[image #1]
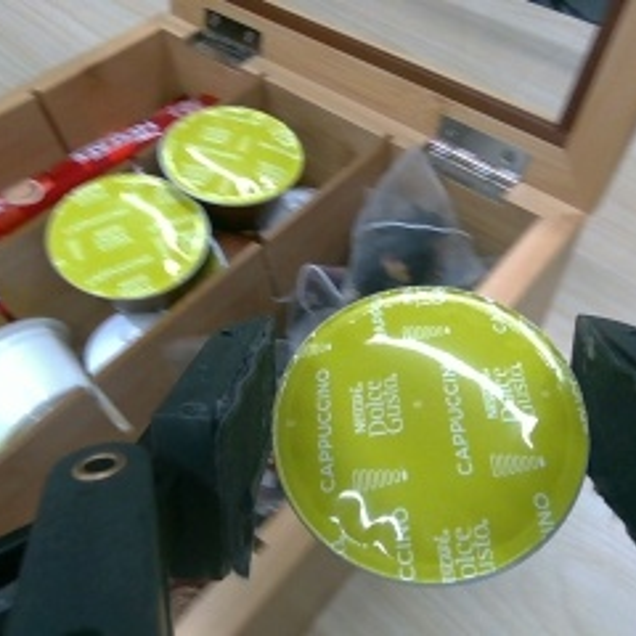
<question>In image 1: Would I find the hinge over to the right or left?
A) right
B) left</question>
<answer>A)</answer>
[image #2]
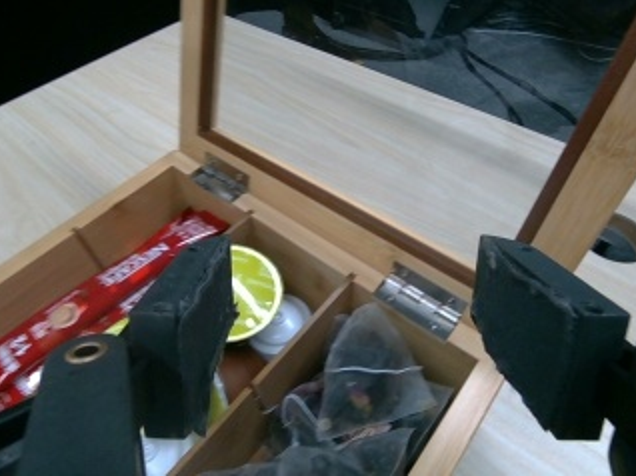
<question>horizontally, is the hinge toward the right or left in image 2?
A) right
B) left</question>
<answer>A)</answer>
